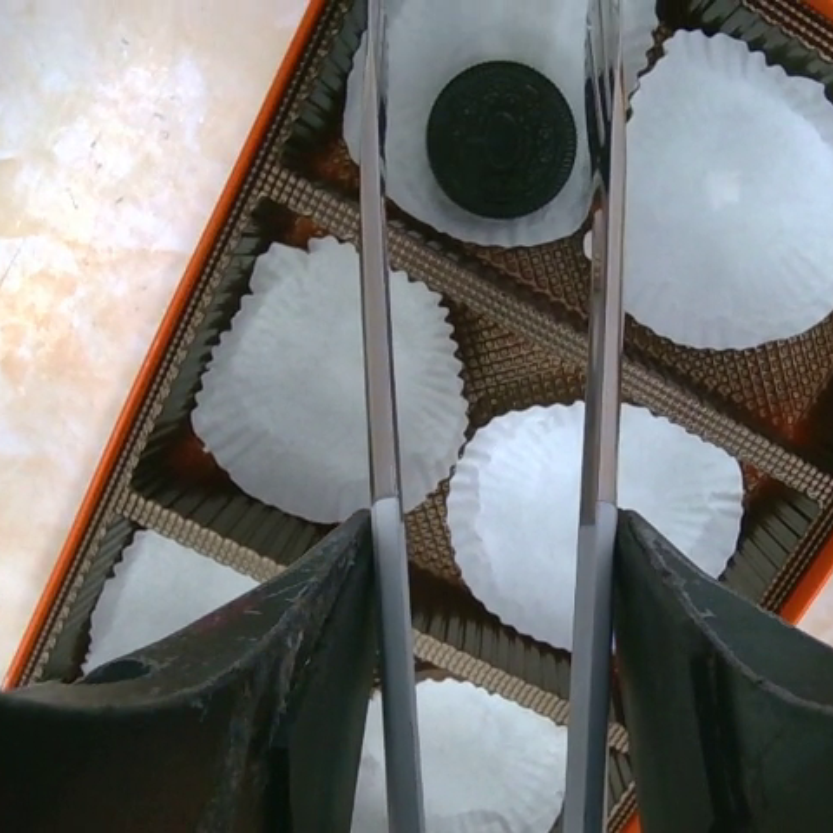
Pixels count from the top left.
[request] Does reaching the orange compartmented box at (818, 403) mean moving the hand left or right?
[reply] Right.
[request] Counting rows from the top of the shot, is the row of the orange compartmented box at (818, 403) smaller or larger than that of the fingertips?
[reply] Smaller.
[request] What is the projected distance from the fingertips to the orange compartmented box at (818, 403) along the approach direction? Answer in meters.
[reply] Around 0.089 m.
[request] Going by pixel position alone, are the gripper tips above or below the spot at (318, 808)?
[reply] Above.
